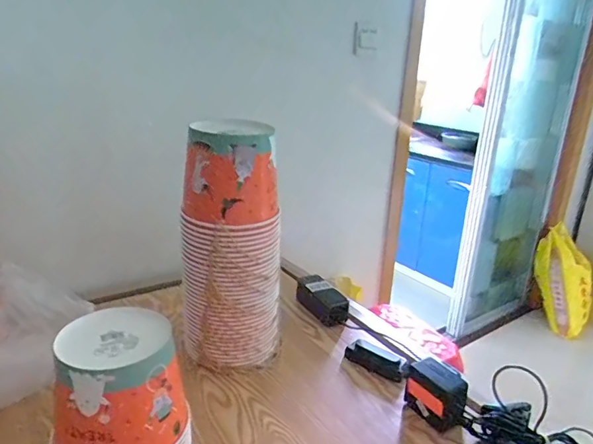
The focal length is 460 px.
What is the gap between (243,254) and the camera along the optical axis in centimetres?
69.4

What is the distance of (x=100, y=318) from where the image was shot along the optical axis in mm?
580

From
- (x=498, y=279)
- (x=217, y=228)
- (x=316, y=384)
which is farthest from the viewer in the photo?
(x=498, y=279)

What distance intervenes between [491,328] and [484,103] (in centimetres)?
122.1

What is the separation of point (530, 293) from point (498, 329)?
0.782 feet

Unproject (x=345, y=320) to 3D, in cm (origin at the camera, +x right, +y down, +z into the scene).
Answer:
(9.3, 18.9, 88.8)

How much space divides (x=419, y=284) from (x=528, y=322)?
1.980 ft

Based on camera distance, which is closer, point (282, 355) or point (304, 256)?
point (282, 355)

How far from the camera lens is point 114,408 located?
0.502 metres

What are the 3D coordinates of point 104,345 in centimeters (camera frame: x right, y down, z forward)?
(-22.6, 14.6, 54.5)

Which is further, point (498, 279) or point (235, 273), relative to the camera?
point (498, 279)

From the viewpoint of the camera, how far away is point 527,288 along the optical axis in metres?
2.249

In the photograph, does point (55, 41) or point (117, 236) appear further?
point (117, 236)

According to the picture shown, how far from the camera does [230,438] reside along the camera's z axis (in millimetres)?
629

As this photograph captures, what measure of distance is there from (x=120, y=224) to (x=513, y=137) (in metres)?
1.725

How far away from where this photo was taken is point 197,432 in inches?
24.75

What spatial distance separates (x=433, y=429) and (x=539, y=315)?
1.941 meters

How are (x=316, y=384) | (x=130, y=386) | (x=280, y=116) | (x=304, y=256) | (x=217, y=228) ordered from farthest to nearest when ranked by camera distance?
(x=304, y=256)
(x=280, y=116)
(x=316, y=384)
(x=217, y=228)
(x=130, y=386)

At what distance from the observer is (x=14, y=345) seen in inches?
27.01

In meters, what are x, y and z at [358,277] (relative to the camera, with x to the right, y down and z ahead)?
(0.276, 0.249, 2.059)

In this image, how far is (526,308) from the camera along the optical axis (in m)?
2.275

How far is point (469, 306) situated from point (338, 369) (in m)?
1.719

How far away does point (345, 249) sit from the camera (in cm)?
200.9
